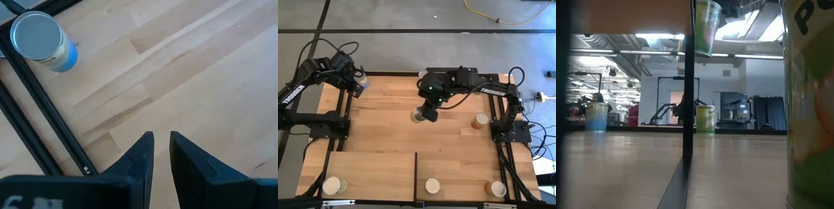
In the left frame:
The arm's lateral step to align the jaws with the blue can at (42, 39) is 0.15 metres left.
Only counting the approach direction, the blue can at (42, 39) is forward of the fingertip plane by 0.18 metres.
